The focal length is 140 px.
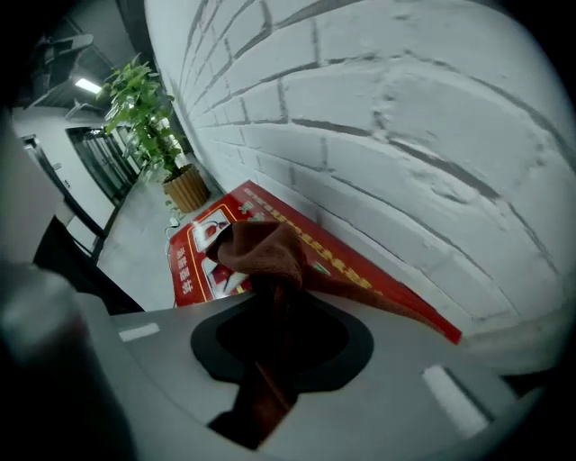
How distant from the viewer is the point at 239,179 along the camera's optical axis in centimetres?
52.7

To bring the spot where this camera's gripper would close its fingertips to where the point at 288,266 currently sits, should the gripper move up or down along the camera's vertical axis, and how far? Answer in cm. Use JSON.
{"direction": "up", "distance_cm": 2.5}

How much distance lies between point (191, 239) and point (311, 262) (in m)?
0.183

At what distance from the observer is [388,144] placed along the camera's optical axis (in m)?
0.088

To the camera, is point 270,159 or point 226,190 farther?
point 226,190

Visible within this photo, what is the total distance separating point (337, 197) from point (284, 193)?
0.141 m

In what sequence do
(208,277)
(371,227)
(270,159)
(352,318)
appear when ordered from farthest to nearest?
(270,159), (371,227), (208,277), (352,318)

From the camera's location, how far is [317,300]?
8.3 centimetres

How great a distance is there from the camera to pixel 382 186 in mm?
118

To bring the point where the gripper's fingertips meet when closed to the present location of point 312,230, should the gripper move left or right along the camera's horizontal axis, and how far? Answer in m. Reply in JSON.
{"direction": "right", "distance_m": 0.032}

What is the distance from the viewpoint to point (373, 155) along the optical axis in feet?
0.345

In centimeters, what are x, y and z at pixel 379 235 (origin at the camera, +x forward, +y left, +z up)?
(15.6, -11.7, -1.0)

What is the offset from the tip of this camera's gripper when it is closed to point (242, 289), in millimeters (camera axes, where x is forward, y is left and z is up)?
(14, 38, -7)

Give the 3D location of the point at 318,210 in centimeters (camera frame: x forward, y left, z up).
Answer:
(23.4, -5.1, 3.1)

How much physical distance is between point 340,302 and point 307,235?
0.075 m

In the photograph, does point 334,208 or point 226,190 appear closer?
point 334,208

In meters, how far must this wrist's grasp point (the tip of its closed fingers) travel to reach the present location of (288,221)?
0.079

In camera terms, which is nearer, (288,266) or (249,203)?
(288,266)

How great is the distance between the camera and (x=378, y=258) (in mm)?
179

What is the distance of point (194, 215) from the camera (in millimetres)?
1141

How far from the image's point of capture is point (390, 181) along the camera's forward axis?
0.108m

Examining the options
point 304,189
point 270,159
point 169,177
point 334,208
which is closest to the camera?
point 334,208

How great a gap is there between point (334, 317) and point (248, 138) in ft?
1.121

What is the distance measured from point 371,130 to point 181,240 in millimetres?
285

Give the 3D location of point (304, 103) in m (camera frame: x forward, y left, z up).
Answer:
(0.120, -0.018, 0.140)

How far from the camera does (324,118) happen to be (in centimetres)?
11.8

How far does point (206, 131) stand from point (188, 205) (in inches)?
34.25
